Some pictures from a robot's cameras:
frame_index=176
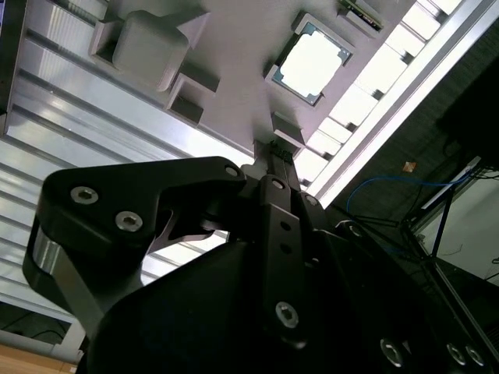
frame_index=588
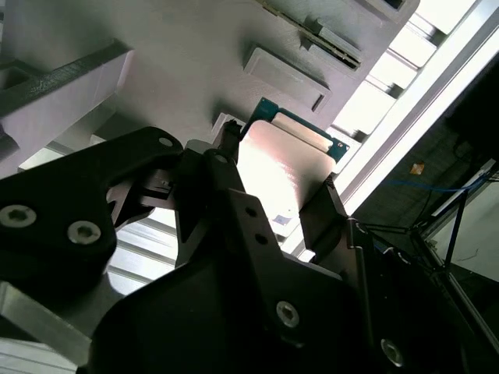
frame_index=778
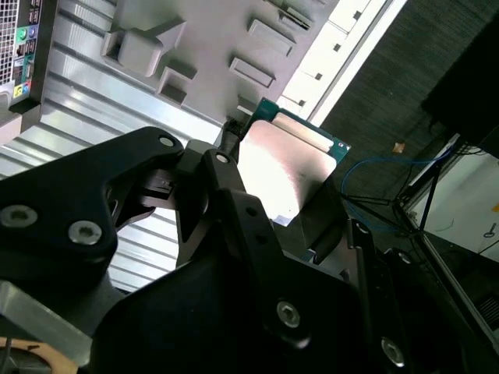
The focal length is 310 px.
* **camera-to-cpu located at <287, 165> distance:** 0.152 m
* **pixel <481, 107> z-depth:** 0.987 m
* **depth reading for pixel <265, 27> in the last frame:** 0.347 m
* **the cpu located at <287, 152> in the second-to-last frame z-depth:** 0.143 m
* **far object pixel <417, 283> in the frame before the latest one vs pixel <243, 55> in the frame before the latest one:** Pixel <243, 55> in the frame before the latest one
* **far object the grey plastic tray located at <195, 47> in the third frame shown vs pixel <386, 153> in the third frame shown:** Pixel <386, 153> in the third frame shown
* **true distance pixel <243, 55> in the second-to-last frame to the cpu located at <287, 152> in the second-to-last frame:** 0.092 m
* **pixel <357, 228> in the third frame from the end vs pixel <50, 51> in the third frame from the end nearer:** Pixel <357, 228> in the third frame from the end
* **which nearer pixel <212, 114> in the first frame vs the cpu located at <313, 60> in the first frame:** The cpu located at <313, 60> in the first frame
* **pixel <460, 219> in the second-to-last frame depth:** 1.052 m
